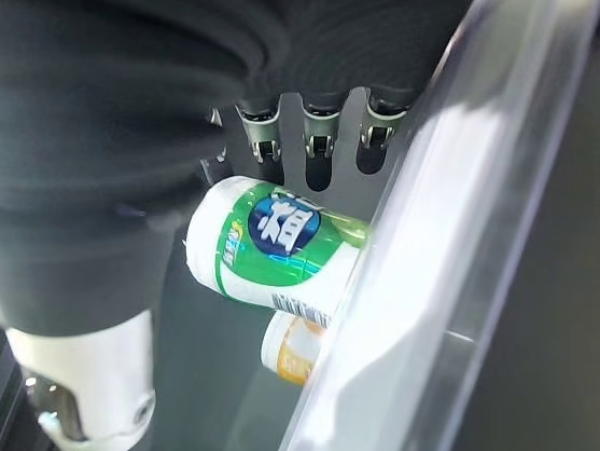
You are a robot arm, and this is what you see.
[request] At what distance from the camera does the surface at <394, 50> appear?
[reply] 7.4cm.
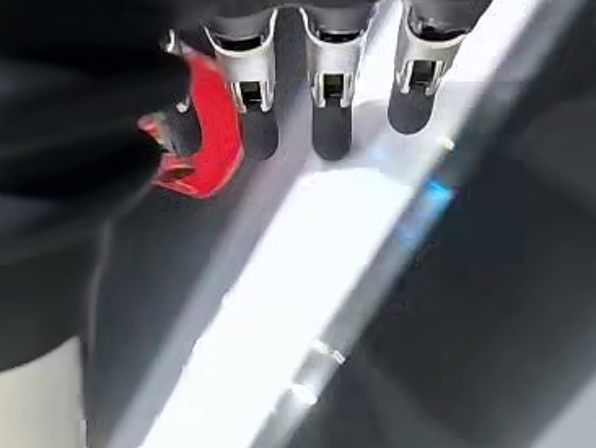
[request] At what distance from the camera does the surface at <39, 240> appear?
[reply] 5.3cm.
